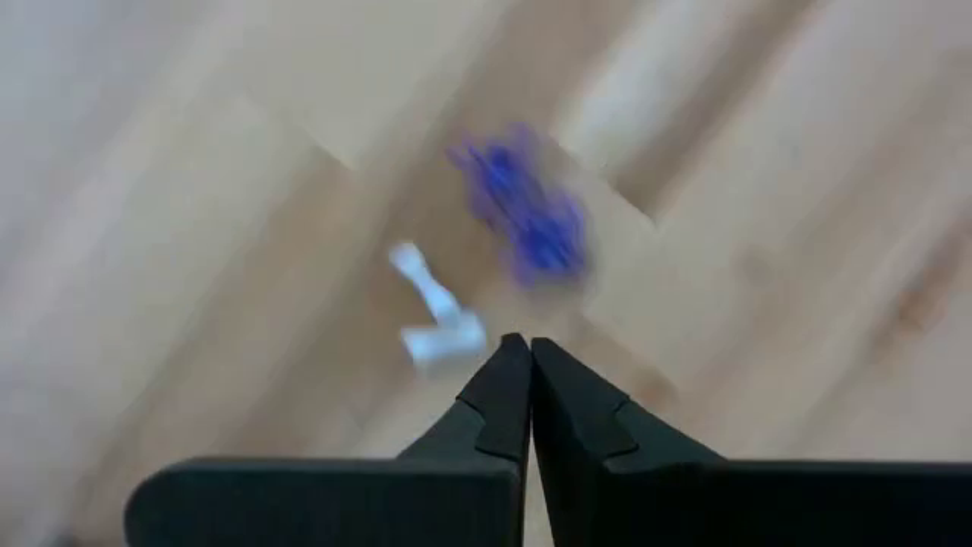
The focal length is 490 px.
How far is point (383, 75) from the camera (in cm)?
15.3
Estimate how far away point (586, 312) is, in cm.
16.6
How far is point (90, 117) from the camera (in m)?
0.15
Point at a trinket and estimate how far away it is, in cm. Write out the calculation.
Pixel: (523, 205)
Edge pixels: (484, 140), (575, 281)
Size in pixels = √((575 - 484)² + (281 - 140)²) = 168 px
Physical size ≈ 5.5 cm
Distance from the camera = focal length × physical size / size in pixels = 490 × 5.5 / 168 = 16.0 cm
